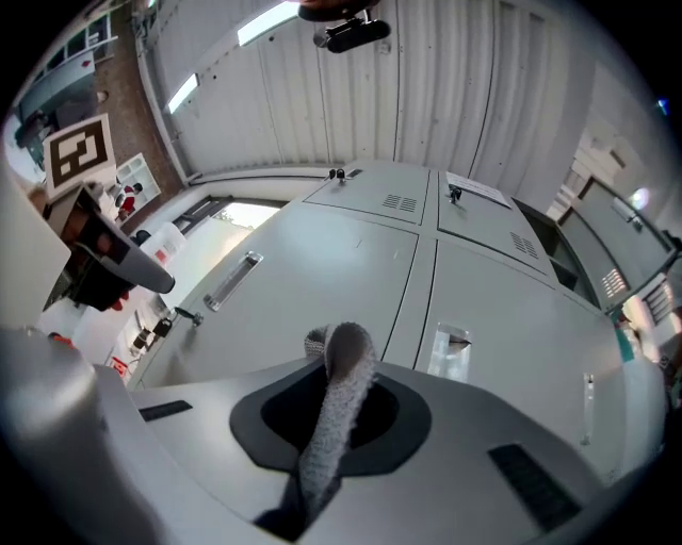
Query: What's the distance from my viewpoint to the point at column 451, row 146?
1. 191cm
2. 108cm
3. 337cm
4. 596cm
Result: 2
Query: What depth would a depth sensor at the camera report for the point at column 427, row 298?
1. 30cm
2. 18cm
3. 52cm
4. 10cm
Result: 2
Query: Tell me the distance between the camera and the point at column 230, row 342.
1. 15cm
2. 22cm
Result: 1
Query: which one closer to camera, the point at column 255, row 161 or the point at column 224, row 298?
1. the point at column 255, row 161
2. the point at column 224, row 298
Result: 2
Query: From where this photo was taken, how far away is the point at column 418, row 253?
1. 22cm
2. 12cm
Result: 1
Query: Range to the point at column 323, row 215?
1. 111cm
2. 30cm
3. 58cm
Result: 2
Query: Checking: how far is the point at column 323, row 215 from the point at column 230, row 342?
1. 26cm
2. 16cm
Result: 1
